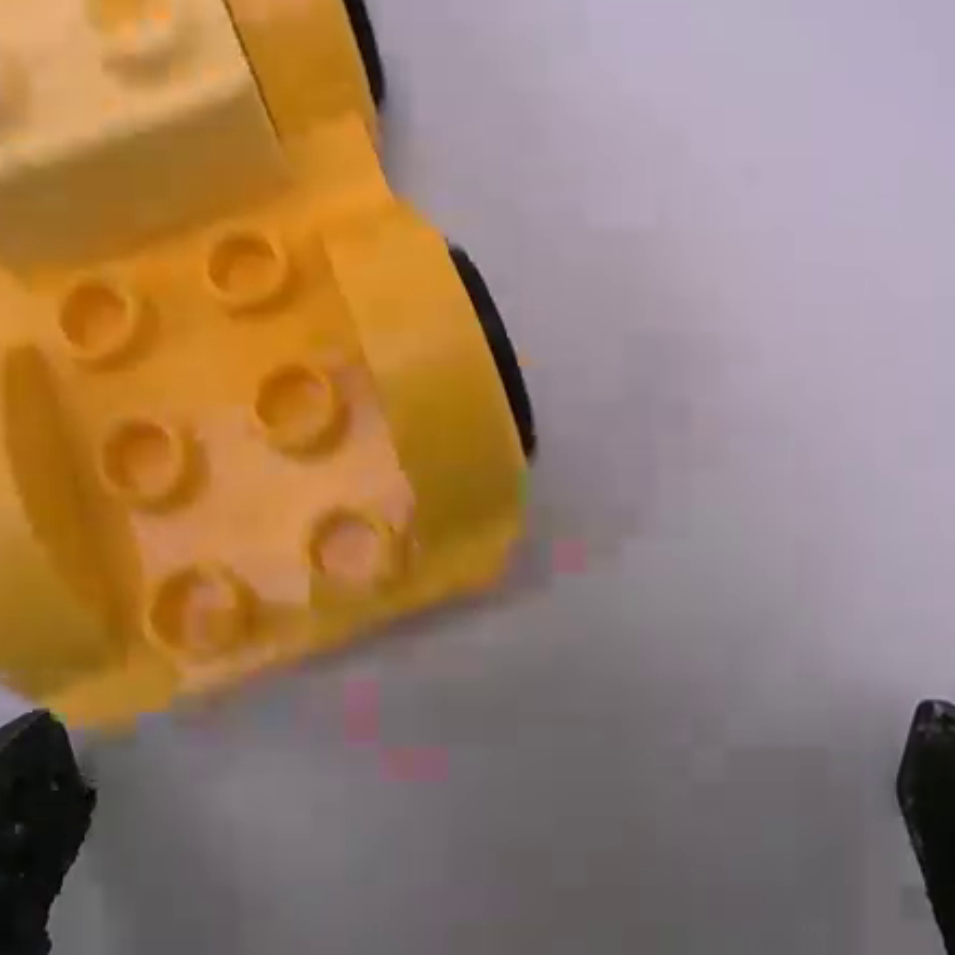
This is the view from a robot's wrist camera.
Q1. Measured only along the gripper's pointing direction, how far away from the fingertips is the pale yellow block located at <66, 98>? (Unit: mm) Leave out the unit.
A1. 10

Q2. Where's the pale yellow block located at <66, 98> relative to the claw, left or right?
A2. left

